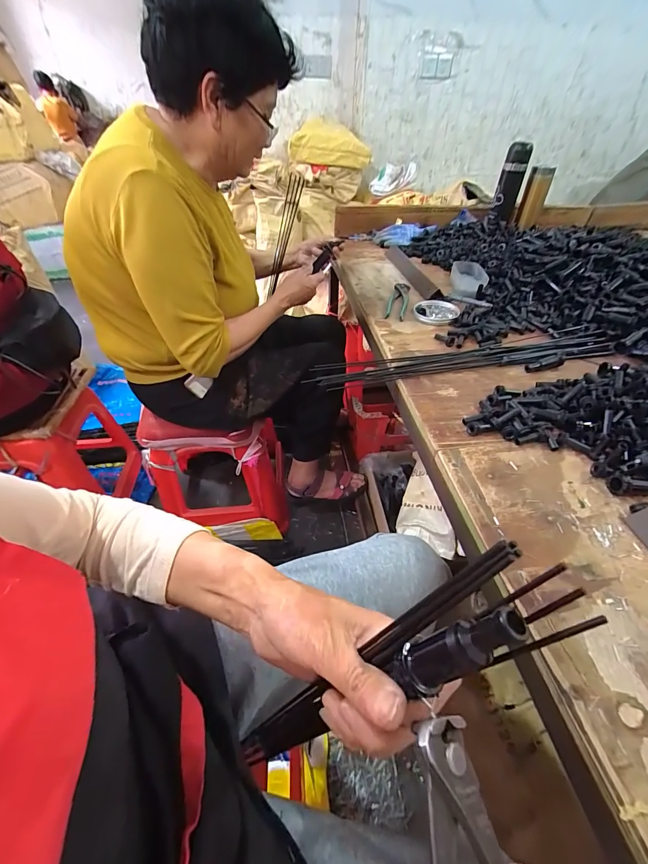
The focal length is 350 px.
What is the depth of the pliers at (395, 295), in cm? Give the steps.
Edges: (397, 282), (388, 318)
Physical size across the line of sight ~ 7.9 cm
Size in the image = sqrt((397 - 388)**2 + (318 - 282)**2) = 37 px
Depth = focal length * physical size / size in the image = 350 * 7.9 / 37 = 74.7 cm
